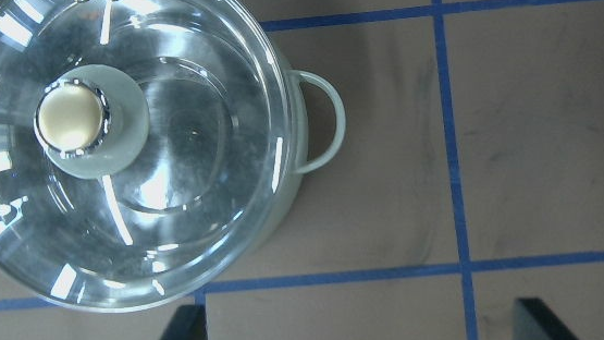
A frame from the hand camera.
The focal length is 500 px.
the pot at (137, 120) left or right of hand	left
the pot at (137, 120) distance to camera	31 cm
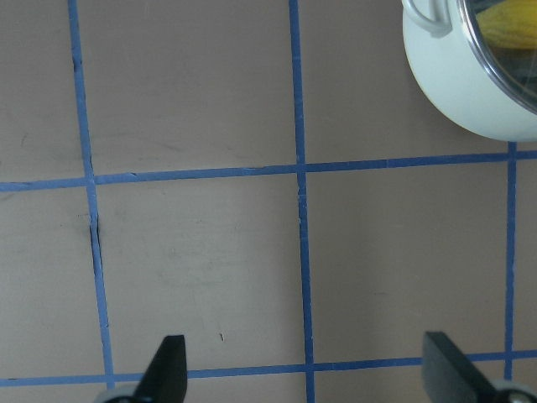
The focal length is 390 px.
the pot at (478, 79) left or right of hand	right
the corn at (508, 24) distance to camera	34 cm
